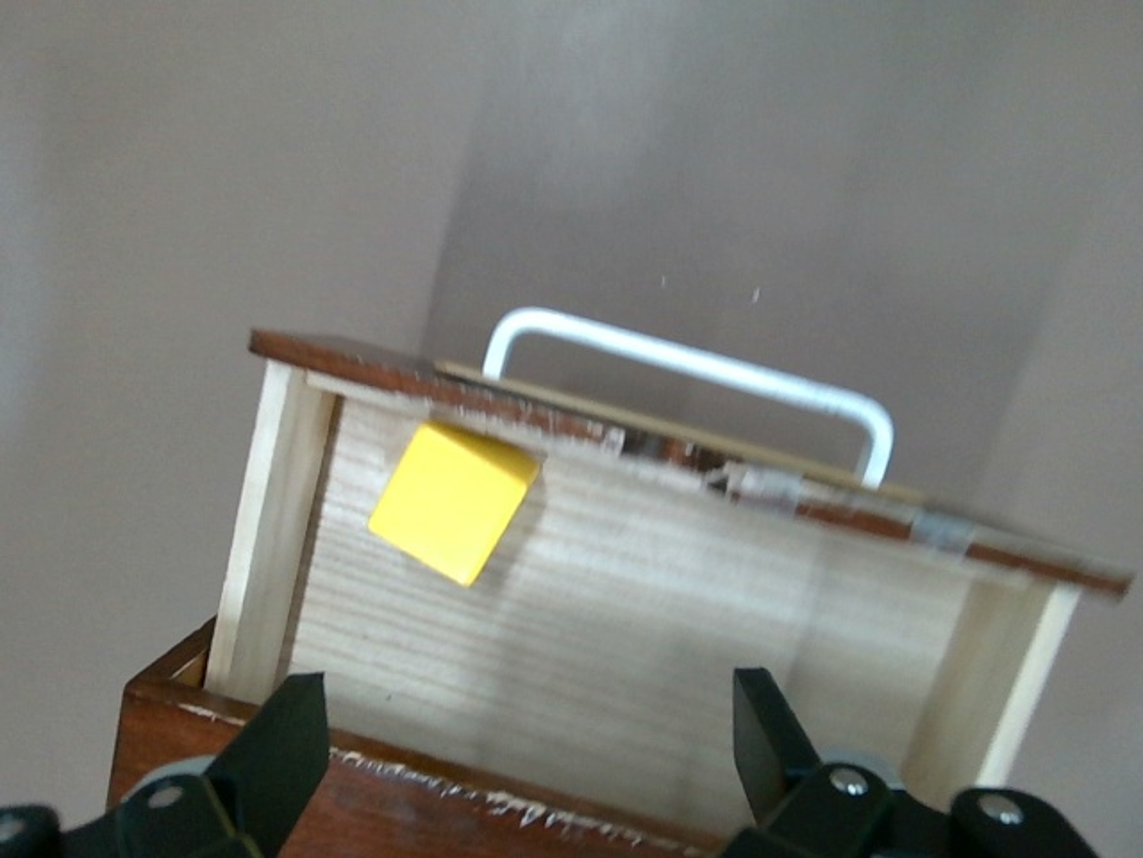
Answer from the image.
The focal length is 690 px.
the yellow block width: 5 cm
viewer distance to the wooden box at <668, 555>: 32 cm
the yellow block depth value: 27 cm
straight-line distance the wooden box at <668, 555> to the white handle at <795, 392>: 9 cm
